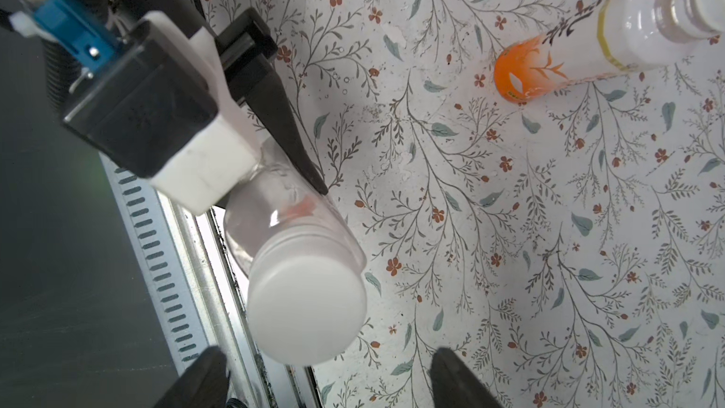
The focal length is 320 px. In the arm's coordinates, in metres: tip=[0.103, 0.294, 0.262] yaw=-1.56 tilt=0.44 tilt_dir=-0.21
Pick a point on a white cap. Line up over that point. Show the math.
White cap: pixel (305, 287)
Going straight down, the gripper lands at: (327, 353)
Gap right in the image ≈ -0.008 m
Gap up in the image ≈ 0.022 m
Image right, in the arm's axes = (cos(yaw), sin(yaw)) = (cos(-1.56), sin(-1.56)) = (0.011, -1.000)
Image up, in the arm's axes = (-sin(yaw), cos(yaw)) = (1.000, 0.011)
Move = gap right · image right + gap up · image up = -0.008 · (0.011, -1.000) + 0.022 · (1.000, 0.011) = (0.022, 0.008) m
Goal = tip + move = (0.103, 0.294) + (0.022, 0.008) = (0.125, 0.302) m
Length of the move = √(0.022² + 0.008²) = 0.023 m
Lined up to begin with (within 0.02 m)? 0.023 ≥ 0.02, so no
